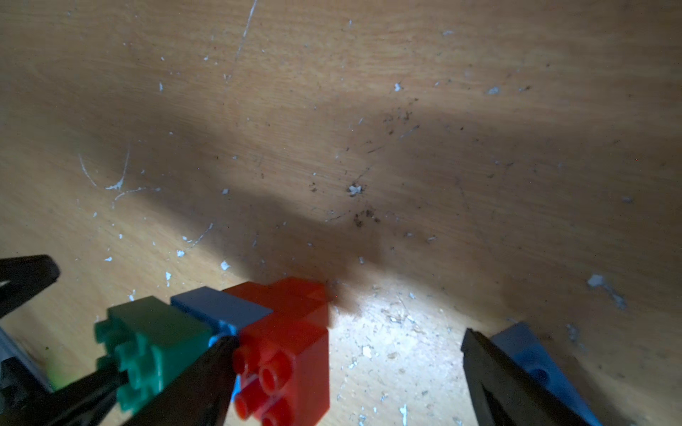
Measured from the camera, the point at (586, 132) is 10.1 cm away.
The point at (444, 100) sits 12.0 cm from the camera.
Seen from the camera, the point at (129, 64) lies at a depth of 20.8 cm.
